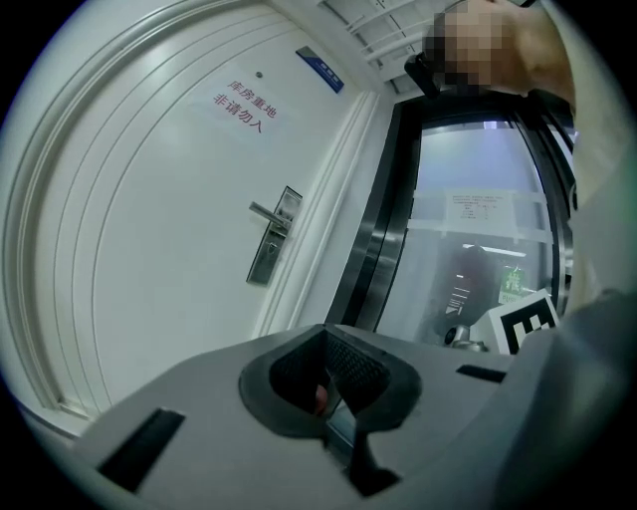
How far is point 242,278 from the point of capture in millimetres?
420

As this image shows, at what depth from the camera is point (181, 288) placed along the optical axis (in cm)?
30.9

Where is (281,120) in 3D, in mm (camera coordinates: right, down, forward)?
(-135, -462, 407)

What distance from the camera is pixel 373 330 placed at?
1.959ft

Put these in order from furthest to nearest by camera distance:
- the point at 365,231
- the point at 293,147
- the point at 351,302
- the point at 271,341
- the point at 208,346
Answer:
the point at 365,231
the point at 351,302
the point at 293,147
the point at 208,346
the point at 271,341

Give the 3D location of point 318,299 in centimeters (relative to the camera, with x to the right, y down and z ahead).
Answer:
(-0.5, 18.4, 59.1)

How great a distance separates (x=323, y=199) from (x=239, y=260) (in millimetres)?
353

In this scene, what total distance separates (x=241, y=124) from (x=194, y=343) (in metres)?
0.670

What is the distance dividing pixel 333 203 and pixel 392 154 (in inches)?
22.13

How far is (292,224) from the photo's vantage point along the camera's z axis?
0.500m

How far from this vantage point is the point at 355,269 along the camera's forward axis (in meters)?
0.638

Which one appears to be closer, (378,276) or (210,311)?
(210,311)

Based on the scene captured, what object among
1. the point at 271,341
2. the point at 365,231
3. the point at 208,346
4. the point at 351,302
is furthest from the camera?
the point at 365,231

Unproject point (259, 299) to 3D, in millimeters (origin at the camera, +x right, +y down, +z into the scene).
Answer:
(-200, 149, 461)

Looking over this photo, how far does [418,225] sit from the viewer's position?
0.639 m

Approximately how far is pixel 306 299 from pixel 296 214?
31.1 centimetres

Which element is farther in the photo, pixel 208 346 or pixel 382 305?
pixel 382 305

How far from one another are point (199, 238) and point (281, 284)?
0.903 feet

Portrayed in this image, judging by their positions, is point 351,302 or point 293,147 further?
point 351,302

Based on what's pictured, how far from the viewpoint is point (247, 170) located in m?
0.381

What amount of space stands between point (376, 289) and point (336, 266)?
0.711 feet

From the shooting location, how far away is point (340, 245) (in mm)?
634

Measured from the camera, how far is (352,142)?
1.899 feet
